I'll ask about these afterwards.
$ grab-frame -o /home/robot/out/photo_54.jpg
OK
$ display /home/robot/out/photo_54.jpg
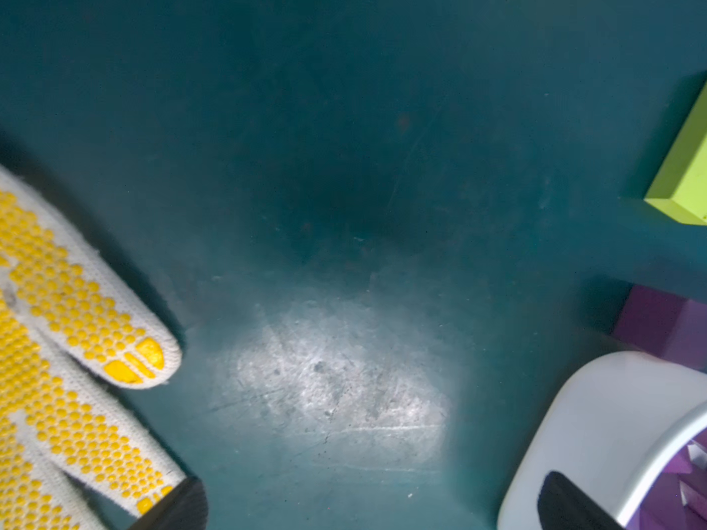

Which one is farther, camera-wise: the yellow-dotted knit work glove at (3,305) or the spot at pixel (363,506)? the spot at pixel (363,506)
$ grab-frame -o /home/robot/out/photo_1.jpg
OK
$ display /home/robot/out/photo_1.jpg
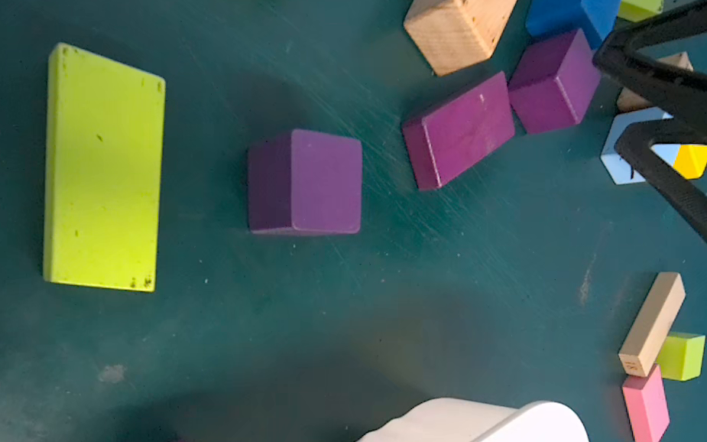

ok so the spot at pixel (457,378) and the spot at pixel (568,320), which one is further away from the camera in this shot the spot at pixel (568,320)
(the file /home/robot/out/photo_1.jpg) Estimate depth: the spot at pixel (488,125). 256 millimetres
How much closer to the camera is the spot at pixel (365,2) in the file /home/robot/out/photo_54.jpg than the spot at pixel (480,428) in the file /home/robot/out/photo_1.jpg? 65 millimetres
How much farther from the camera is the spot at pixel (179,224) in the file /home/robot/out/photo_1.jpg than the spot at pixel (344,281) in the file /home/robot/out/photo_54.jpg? 24 millimetres
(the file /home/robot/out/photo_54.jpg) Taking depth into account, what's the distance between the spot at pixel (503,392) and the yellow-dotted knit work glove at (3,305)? 220 millimetres
